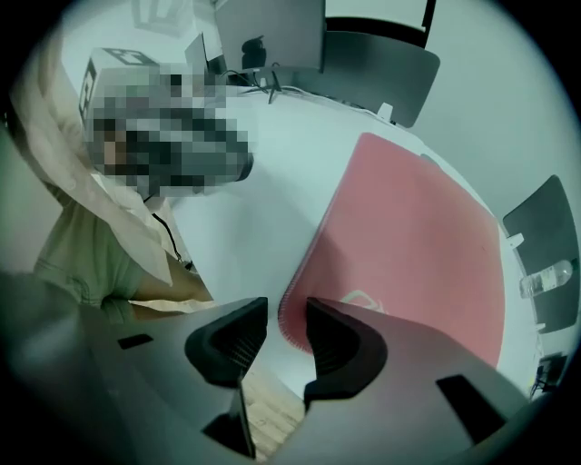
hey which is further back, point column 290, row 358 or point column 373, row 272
point column 373, row 272

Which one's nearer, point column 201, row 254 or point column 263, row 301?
point column 263, row 301

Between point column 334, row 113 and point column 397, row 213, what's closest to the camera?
point column 397, row 213

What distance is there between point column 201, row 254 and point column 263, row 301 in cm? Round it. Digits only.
9

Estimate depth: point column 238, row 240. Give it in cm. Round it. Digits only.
14

